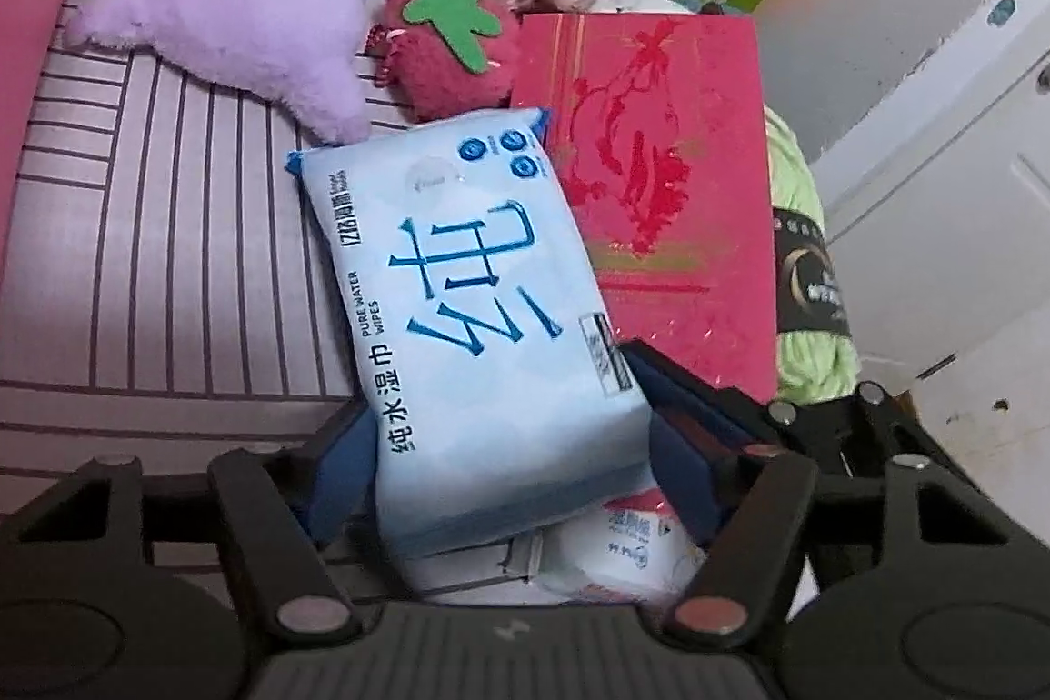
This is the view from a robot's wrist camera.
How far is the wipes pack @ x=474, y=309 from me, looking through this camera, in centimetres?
16.1 centimeters.
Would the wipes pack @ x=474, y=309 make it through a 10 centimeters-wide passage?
Yes.
